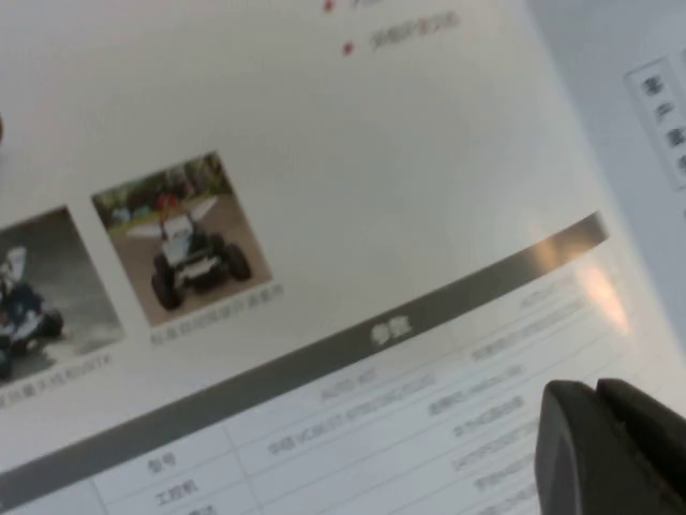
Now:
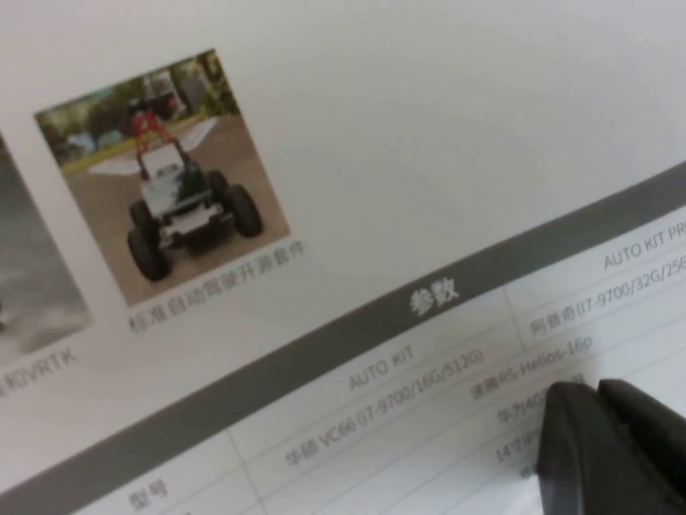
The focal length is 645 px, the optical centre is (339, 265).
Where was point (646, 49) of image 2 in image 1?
[524, 161]
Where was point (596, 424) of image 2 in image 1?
on the gripper
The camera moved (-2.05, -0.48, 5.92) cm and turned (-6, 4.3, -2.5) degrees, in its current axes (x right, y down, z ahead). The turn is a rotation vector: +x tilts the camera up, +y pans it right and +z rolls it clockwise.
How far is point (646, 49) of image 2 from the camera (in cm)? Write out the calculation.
Same point in image 1: (524, 161)
Lens distortion: small
Corrected for the turn = (524, 161) rotated by (6, -4.3, 2.5) degrees = (482, 100)
Parallax in x = 482 - 646 = -164 px
Pixels from centre = 482 - 339 = 143 px
Depth = (focal length * move right - pixels from centre * move ahead) / parallax = (645 * (-2.05) - 143 * 5.92) / (-164) = (-1322.25 - 846.56) / (-164) = -2168.81 / (-164) = 13.2 cm
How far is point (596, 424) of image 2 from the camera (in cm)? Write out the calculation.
Same point in image 1: it moves with the camera, so can't triangulate
Depth ≈ 9.2 cm
